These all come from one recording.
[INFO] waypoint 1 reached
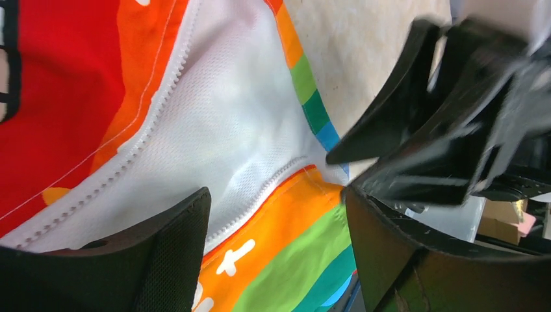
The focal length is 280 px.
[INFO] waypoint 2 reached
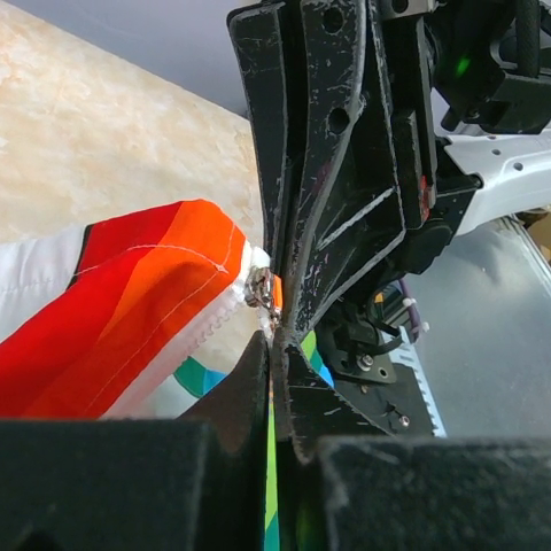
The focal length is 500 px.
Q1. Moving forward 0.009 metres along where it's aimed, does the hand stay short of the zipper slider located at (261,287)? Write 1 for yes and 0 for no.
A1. 1

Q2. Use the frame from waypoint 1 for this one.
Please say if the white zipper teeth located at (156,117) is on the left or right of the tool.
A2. Left.

